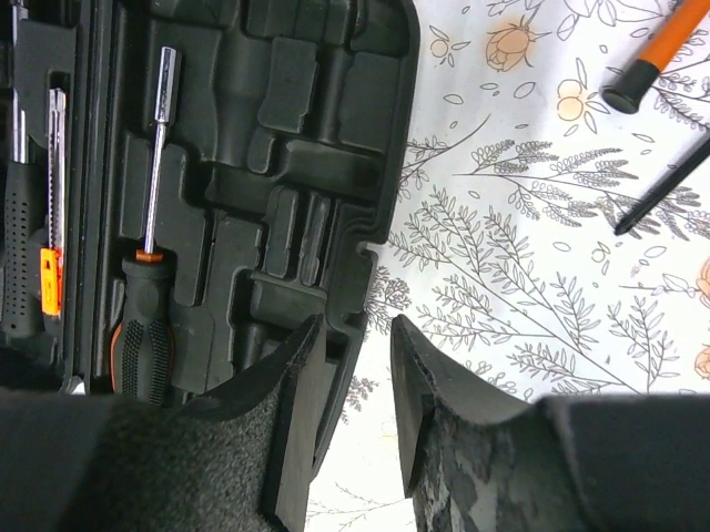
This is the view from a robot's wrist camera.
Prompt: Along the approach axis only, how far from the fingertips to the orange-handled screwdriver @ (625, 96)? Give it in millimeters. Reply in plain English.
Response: The forward distance from the fingertips along the approach axis to the orange-handled screwdriver @ (625, 96) is 85 millimeters.

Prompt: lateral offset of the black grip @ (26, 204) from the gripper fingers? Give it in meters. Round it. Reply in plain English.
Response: The left/right gap between the gripper fingers and the black grip @ (26, 204) measures 0.18 meters to the left.

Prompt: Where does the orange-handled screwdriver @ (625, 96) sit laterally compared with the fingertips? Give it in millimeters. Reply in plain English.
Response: The off-center distance of the orange-handled screwdriver @ (625, 96) from the gripper centerline is 109 millimeters to the right.

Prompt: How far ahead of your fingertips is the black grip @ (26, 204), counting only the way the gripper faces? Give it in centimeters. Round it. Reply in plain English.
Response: To be level with the black grip @ (26, 204), the gripper must still advance 10 centimeters.

